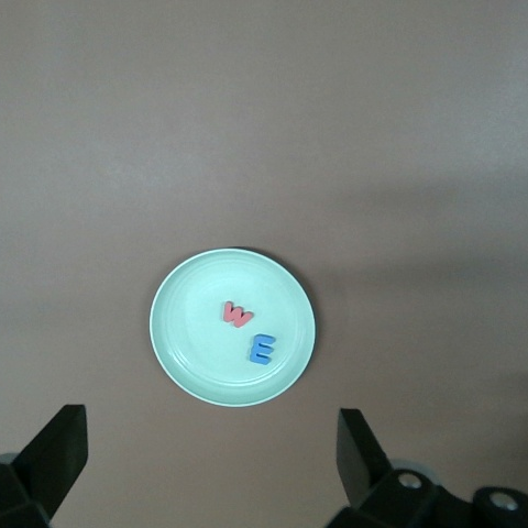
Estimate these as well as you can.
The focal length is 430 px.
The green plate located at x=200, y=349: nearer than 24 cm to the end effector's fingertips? no
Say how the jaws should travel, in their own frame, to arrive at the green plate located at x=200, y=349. left: 4.0 cm / down: 7.4 cm / forward: 37.5 cm
